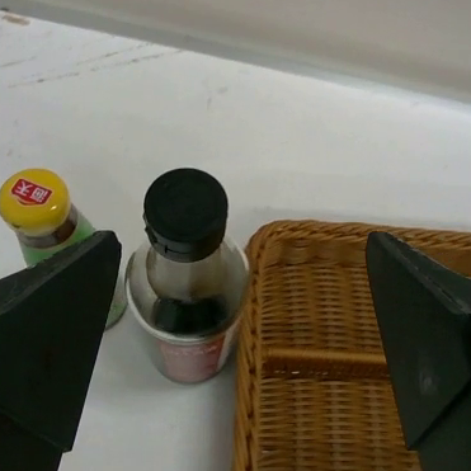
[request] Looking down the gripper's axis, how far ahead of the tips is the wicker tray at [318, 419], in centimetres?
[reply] 2.1cm
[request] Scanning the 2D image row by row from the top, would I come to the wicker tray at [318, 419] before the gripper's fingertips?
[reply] no
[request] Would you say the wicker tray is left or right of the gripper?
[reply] right
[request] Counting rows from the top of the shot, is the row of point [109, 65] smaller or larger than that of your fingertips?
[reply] smaller
